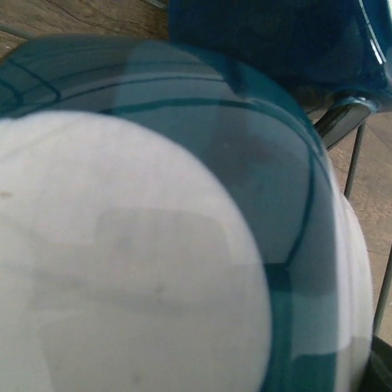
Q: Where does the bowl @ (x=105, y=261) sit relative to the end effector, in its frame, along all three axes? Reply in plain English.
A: Travel 1.4 cm left, 3.7 cm up and 2.6 cm back.
